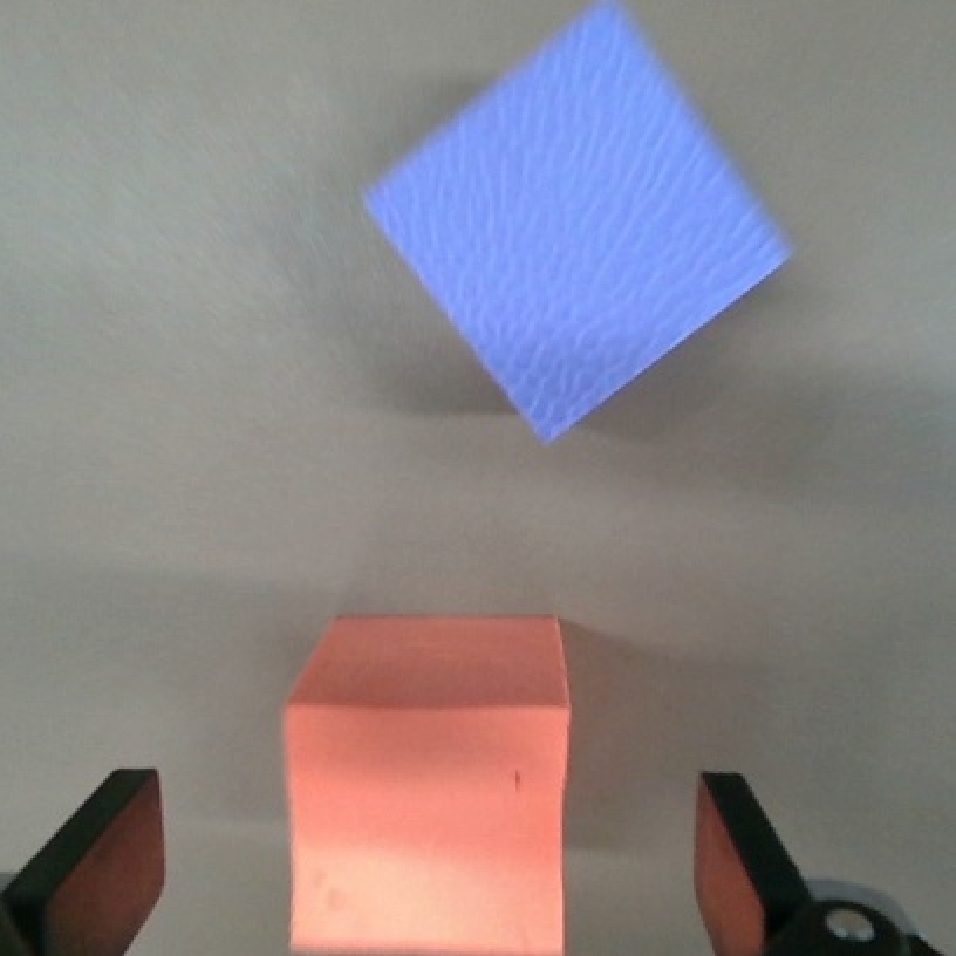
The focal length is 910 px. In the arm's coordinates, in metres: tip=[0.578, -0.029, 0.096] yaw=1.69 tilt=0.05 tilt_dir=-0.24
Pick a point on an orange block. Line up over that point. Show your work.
Orange block: pixel (429, 788)
Going straight down, the gripper lands at: (442, 737)
Error right in the picture: about -0.004 m
Error up in the picture: about -0.013 m
Picture right, in the arm's axes = (cos(yaw), sin(yaw)) = (cos(1.69), sin(1.69)) = (-0.119, 0.993)
Picture up, in the arm's axes = (-sin(yaw), cos(yaw)) = (-0.993, -0.119)
Move = error right * picture right + error up * picture up = -0.004 * (-0.119, 0.993) + (-0.013) * (-0.993, -0.119) = (0.013, -0.002) m
Target = tip + move = (0.578, -0.029) + (0.013, -0.002) = (0.591, -0.031) m
Distance to move = sqrt(0.013^2 + (-0.002)^2) = 0.013 m
Already lined up (within 0.02 m)? 0.013 < 0.02, so yes
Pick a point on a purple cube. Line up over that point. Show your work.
Purple cube: pixel (575, 216)
Going straight down, the gripper lands at: (442, 737)
Error right in the picture: about 0.029 m
Error up in the picture: about 0.109 m
Picture right, in the arm's axes = (cos(yaw), sin(yaw)) = (cos(1.69), sin(1.69)) = (-0.119, 0.993)
Picture up, in the arm's axes = (-sin(yaw), cos(yaw)) = (-0.993, -0.119)
Move = error right * picture right + error up * picture up = 0.029 * (-0.119, 0.993) + 0.109 * (-0.993, -0.119) = (-0.112, 0.016) m
Target = tip + move = (0.578, -0.029) + (-0.112, 0.016) = (0.466, -0.013) m
Distance to move = sqrt((-0.112)^2 + 0.016^2) = 0.113 m
Already lined up (within 0.02 m)? 0.113 >= 0.02, so no
